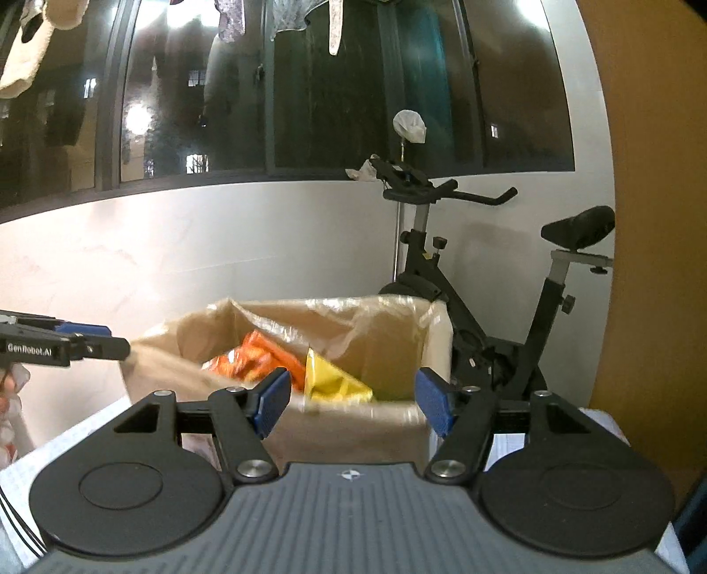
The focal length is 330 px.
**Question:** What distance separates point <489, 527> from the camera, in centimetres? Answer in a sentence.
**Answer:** The camera is separated from point <489, 527> by 3.9 cm.

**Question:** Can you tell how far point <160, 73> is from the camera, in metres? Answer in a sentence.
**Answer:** The distance between the lens and point <160, 73> is 1.077 m.

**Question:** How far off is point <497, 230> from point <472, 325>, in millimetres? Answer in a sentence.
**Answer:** The segment joining point <472, 325> and point <497, 230> has a length of 427 mm.

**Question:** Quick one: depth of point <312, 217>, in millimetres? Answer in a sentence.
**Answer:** The range from the camera to point <312, 217> is 1443 mm.

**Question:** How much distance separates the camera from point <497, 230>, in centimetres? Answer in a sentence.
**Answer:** From the viewpoint of this photo, point <497, 230> is 125.2 cm away.

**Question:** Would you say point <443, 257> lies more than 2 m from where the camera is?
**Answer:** nope

